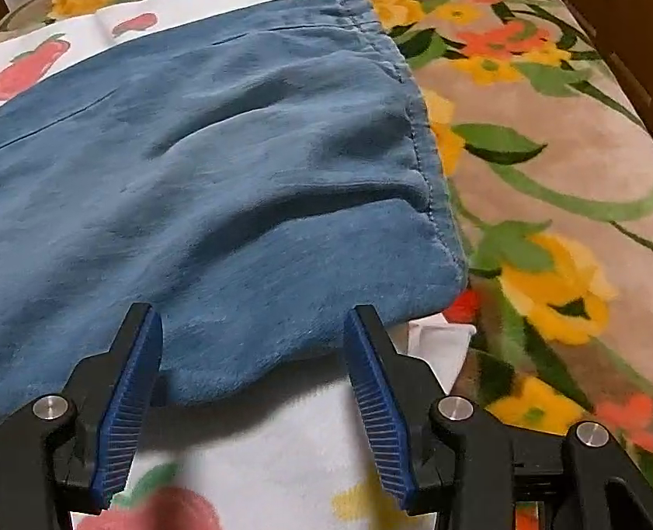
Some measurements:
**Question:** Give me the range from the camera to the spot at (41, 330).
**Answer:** 136 millimeters

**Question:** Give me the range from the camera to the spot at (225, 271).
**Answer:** 144 millimeters

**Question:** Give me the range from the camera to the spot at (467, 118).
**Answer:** 616 millimeters

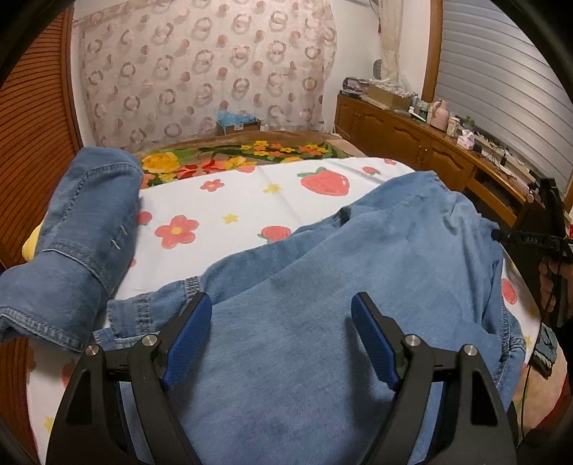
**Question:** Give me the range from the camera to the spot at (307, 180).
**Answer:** 326 millimeters

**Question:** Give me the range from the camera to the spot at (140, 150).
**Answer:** 1559 millimeters

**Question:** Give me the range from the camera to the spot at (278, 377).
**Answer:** 106 millimeters

